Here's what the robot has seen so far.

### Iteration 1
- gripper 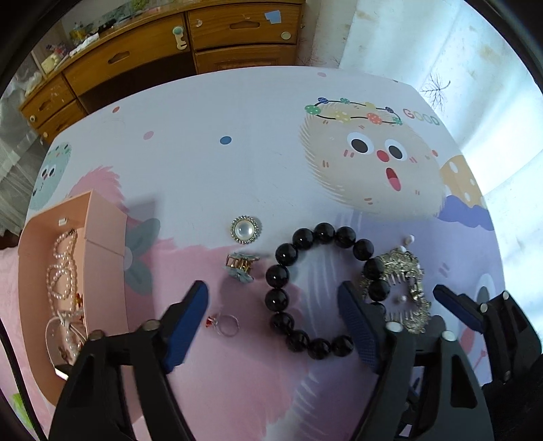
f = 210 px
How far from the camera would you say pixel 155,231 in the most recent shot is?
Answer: The camera is 5.8 inches from pixel 155,231 in the most recent shot.

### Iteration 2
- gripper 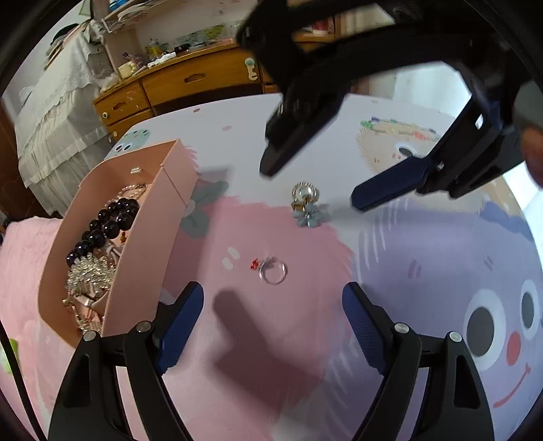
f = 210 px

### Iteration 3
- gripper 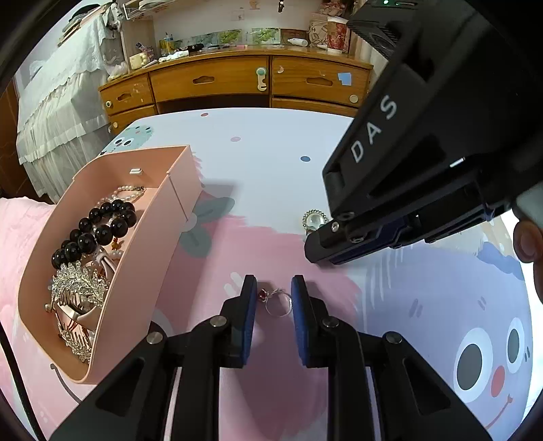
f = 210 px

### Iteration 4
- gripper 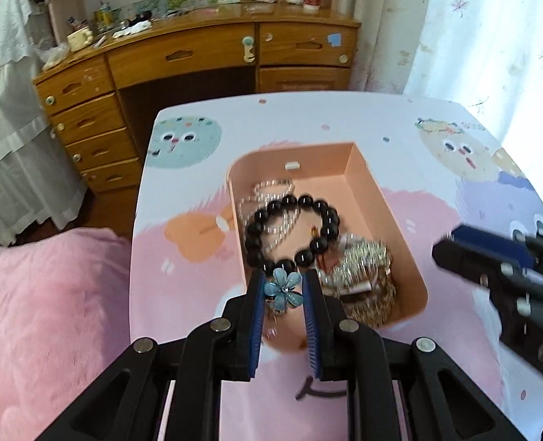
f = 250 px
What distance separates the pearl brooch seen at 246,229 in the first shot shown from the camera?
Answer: I'd say 5.8 inches.
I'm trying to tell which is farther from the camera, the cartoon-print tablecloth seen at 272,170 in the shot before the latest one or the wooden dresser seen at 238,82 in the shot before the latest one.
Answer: The wooden dresser is further.
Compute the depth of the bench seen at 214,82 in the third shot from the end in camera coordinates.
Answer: About 24.1 inches.
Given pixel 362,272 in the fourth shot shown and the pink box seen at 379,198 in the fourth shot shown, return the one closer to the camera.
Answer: Pixel 362,272 in the fourth shot shown is the nearer one.
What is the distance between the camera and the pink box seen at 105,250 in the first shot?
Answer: Looks like 4.5 inches.
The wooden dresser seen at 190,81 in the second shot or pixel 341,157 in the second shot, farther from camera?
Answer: The wooden dresser seen at 190,81 in the second shot sits farther back.
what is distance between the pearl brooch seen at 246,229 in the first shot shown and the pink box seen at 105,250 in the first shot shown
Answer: ~4.2 inches
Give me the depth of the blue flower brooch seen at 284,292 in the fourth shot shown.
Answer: 4.9 inches or so.
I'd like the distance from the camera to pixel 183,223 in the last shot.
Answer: Around 9.6 inches.
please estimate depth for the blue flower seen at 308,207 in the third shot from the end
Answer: Somewhere near 5.9 inches.
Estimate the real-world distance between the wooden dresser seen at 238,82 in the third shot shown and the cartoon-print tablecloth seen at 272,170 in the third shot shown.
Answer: Roughly 24.7 inches in a straight line.
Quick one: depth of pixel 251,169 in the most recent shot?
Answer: I'd say 9.6 inches.
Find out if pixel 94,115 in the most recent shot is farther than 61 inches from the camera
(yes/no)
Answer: No
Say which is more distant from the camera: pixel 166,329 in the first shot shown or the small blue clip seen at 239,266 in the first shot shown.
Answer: The small blue clip seen at 239,266 in the first shot shown, by depth.
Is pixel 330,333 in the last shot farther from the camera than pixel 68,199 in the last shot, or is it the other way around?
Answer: pixel 68,199 in the last shot
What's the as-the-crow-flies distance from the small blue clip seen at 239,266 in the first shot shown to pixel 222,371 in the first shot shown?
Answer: That's roughly 3.0 inches.
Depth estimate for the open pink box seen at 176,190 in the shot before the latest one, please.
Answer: I'd say 5.5 inches.
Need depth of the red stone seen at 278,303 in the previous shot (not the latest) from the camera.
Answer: It's about 4.9 inches away.
